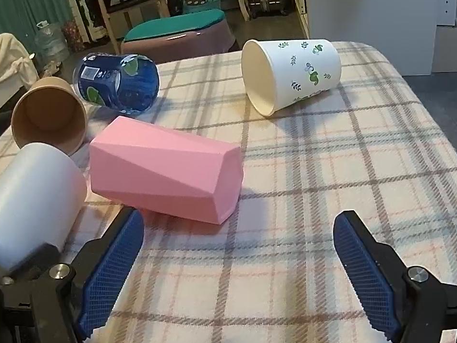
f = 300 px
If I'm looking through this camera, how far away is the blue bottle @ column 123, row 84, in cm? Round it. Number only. 30
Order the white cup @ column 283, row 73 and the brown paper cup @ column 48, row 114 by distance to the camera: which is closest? white cup
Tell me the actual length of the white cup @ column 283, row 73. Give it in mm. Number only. 97
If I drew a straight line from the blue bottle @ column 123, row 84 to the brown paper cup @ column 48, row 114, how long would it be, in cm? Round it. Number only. 13
